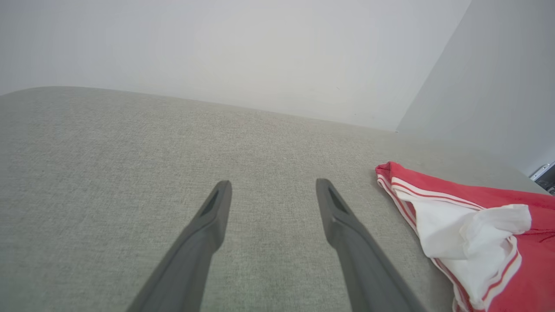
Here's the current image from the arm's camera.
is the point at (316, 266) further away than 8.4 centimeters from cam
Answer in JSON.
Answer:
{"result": true}
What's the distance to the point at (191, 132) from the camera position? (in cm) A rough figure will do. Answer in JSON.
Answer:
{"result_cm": 29}
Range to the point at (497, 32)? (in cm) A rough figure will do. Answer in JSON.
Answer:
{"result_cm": 56}
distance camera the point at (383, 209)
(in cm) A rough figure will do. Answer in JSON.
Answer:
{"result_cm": 24}
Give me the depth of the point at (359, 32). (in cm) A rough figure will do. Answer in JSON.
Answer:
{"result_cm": 54}
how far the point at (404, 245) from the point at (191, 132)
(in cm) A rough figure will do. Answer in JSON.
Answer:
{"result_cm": 28}
